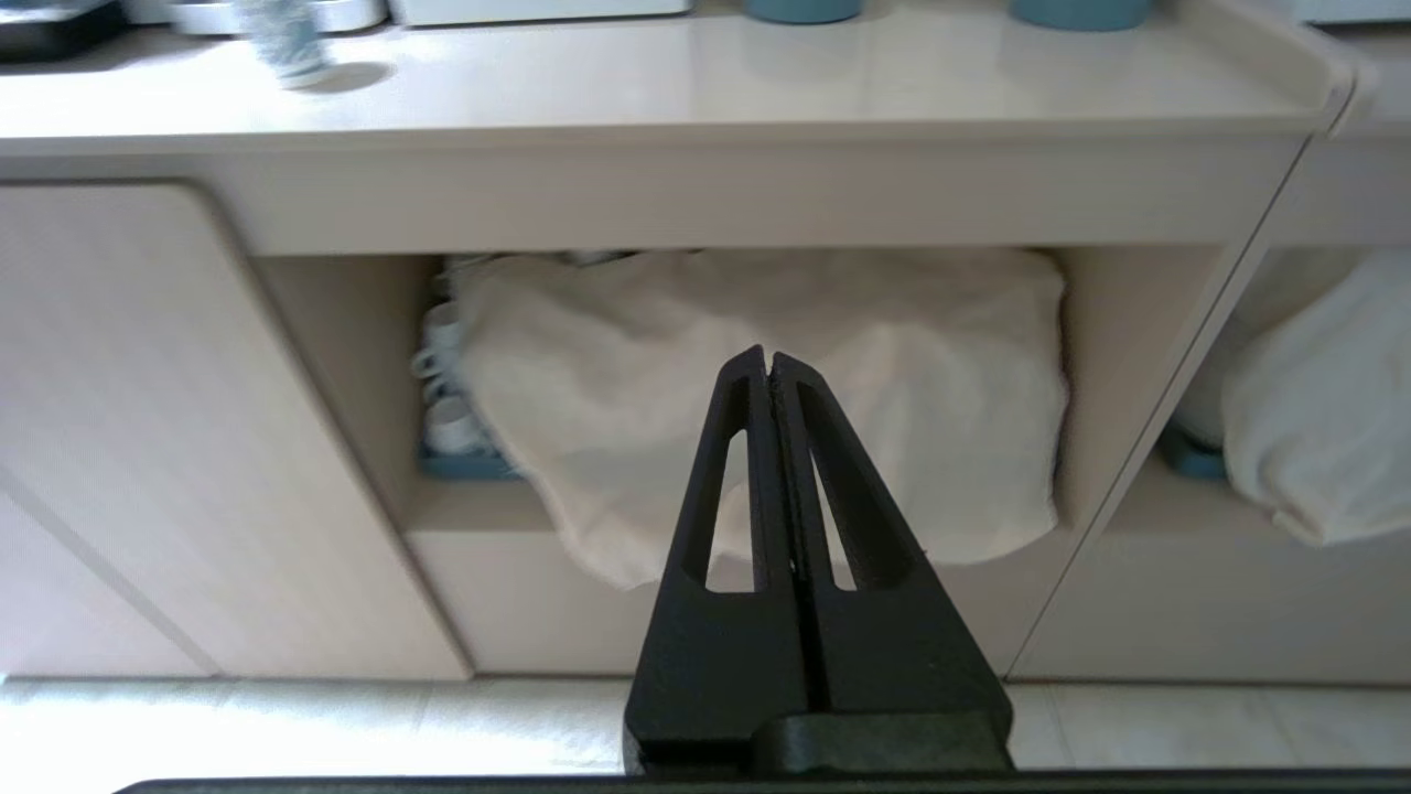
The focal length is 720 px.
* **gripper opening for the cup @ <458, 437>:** 7.0 cm
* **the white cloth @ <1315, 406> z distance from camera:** 78.5 cm
